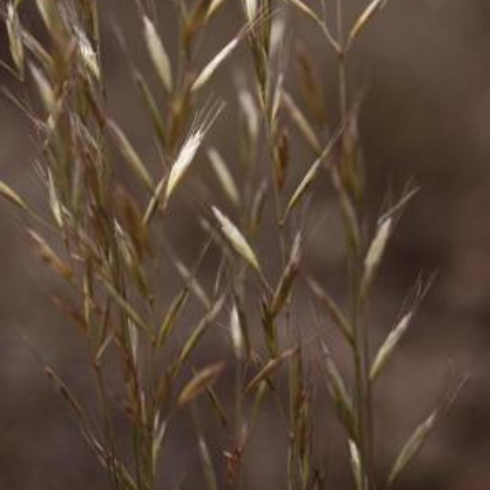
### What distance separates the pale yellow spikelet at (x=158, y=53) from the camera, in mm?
238 mm

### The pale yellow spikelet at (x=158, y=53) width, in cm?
0.2 cm

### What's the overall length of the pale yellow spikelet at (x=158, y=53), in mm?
10 mm

